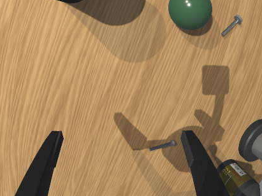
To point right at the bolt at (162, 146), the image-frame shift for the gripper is down.
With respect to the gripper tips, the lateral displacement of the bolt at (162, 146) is 6 cm to the right.
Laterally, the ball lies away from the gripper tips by 8 cm to the right.
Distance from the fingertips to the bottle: 26 cm.
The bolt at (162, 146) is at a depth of 29 cm.
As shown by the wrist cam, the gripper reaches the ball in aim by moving up.
